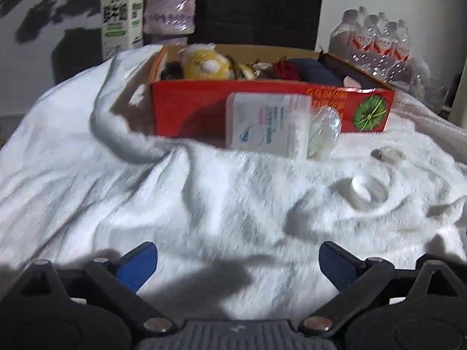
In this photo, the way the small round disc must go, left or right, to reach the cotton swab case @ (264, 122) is left.
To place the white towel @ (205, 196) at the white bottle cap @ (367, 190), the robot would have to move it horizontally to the right in the image.
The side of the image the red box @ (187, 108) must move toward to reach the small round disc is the right.
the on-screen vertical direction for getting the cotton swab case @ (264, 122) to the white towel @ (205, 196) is down
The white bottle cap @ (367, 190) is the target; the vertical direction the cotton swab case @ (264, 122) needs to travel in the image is down.
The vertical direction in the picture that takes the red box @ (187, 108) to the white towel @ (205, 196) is down.
